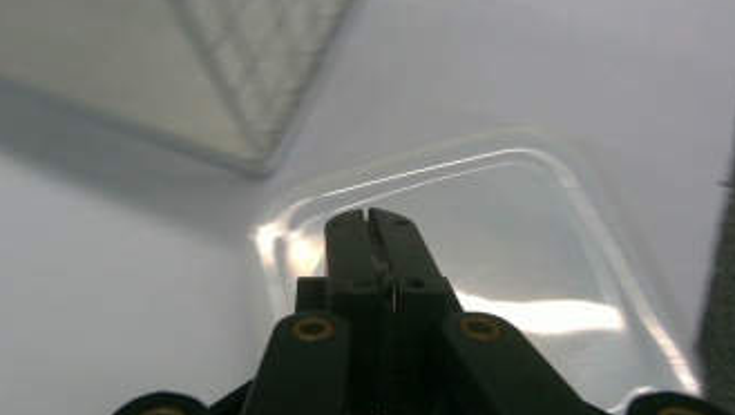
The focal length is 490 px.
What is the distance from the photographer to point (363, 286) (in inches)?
3.22

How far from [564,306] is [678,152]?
9.5cm

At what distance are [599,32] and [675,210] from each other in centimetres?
10.2

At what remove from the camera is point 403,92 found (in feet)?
0.864

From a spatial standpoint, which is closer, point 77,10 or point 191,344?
point 191,344

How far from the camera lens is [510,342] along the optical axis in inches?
2.80

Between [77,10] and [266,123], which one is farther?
[77,10]

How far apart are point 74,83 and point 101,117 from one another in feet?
0.083

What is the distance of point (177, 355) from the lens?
21.9 cm

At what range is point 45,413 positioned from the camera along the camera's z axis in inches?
8.34

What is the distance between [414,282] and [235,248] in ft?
0.561

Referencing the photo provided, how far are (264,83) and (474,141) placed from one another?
11.2 centimetres

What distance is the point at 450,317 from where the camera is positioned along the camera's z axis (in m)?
0.076

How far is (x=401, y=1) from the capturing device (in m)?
0.285

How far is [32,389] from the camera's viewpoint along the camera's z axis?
0.216m

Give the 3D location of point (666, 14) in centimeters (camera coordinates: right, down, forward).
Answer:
(15.5, -10.1, 27.0)

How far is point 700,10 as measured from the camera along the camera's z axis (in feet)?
0.885

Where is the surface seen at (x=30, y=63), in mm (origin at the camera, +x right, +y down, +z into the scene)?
(-202, -87, 275)

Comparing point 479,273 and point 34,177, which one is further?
point 34,177

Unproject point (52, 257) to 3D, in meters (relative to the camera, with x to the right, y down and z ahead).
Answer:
(-0.166, 0.026, 0.241)

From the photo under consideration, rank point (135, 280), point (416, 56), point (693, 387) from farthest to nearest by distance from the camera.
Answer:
1. point (416, 56)
2. point (135, 280)
3. point (693, 387)

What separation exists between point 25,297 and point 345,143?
18.4 cm

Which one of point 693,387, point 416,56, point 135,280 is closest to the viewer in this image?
point 693,387
